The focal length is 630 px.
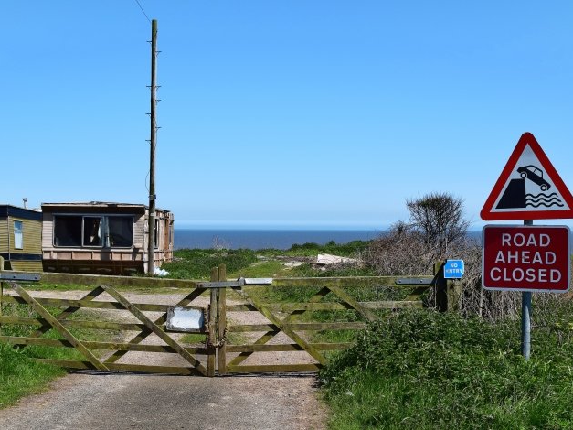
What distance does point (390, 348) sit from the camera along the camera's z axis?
22.8 feet

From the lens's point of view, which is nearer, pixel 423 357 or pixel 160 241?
pixel 423 357

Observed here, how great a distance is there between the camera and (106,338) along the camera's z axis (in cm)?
1108

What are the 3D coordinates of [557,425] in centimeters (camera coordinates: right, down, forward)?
(209, 162, 482)

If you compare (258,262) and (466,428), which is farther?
(258,262)

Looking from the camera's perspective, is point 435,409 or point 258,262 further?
point 258,262

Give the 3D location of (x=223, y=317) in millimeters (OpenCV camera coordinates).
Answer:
(-790, 1277, 7870)

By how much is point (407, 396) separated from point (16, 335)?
20.1ft

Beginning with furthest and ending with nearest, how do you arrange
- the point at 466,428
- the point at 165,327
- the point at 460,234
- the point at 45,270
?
the point at 45,270 > the point at 460,234 > the point at 165,327 > the point at 466,428

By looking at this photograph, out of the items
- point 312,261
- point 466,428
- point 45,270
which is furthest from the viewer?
point 312,261

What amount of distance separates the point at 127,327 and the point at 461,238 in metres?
13.8

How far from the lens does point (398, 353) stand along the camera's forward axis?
6.77 metres

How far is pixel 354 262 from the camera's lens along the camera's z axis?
24.1m

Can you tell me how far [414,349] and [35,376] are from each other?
4437mm

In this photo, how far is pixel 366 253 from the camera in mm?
22928

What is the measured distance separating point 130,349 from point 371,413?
3.60 meters

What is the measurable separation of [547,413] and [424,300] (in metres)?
4.32

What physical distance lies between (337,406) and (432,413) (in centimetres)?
126

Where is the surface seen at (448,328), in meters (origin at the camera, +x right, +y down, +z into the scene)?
(1.82, 1.28, 7.05)

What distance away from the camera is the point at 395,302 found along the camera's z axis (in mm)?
8090

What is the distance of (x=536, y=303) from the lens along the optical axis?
9.35m

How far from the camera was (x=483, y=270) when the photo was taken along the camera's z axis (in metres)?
6.23

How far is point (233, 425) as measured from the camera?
5.89 meters
